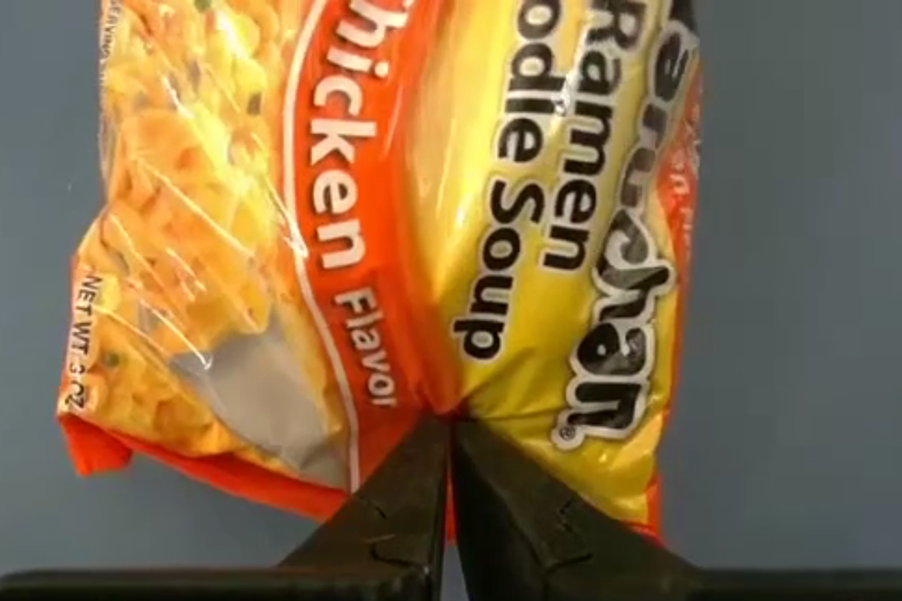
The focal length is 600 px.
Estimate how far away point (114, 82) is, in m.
0.10
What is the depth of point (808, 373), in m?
0.12
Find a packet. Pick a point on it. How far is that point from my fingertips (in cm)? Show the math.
Where the fingertips would meet: at (448, 444), depth: about 11.0 cm
Packet: at (381, 251), depth: about 9.2 cm
Ahead = object depth - fingertip depth = 9.2 - 11.0 = -1.8 cm
Right of the fingertips: about -1.2 cm
Down from the fingertips: about -3.3 cm
Distance = sqrt(ahead^2 + right^2 + down^2) = sqrt((-1.8)^2 + (-1.2)^2 + (-3.3)^2) = 3.9 cm
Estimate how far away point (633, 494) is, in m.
0.10
